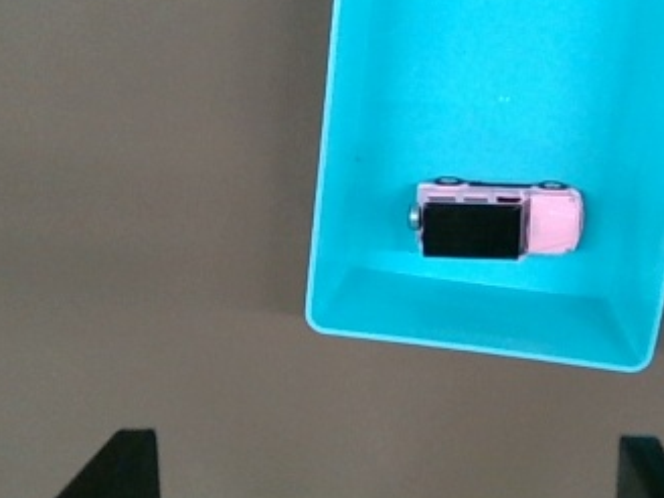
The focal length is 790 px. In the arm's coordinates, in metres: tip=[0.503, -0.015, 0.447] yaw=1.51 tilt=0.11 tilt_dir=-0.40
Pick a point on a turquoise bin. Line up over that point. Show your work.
Turquoise bin: pixel (529, 11)
Going straight down, the gripper lands at: (446, 121)
Error right in the picture ≈ 0.060 m
Error up in the picture ≈ 0.080 m
Picture right, in the arm's axes = (cos(yaw), sin(yaw)) = (cos(1.51), sin(1.51)) = (0.061, 0.998)
Picture up, in the arm's axes = (-sin(yaw), cos(yaw)) = (-0.998, 0.061)
Move = error right × picture right + error up × picture up = 0.060 × (0.061, 0.998) + 0.080 × (-0.998, 0.061) = (-0.076, 0.065) m
New position = tip + move = (0.503, -0.015) + (-0.076, 0.065) = (0.427, 0.050) m
Distance to move = √((-0.076)² + 0.065²) = 0.100 m
Lined up already (within 0.02 m)? 0.100 ≥ 0.02, so no
